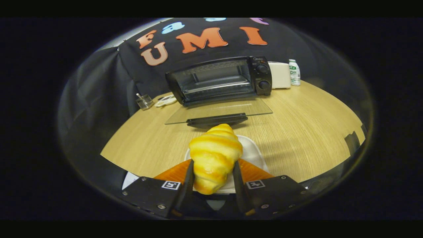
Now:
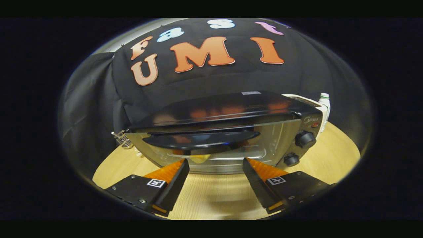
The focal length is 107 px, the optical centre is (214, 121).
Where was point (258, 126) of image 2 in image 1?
[233, 65]
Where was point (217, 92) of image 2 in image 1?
hidden
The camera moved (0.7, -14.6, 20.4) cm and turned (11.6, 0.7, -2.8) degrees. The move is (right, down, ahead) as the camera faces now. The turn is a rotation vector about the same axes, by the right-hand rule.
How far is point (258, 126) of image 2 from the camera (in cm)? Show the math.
Match in image 1: (233, 65)
Lens distortion: too large to triangulate
Depth ≈ 13.0 cm
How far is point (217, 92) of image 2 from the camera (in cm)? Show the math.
Match in image 1: hidden, so can't triangulate
Depth ≈ 65.1 cm
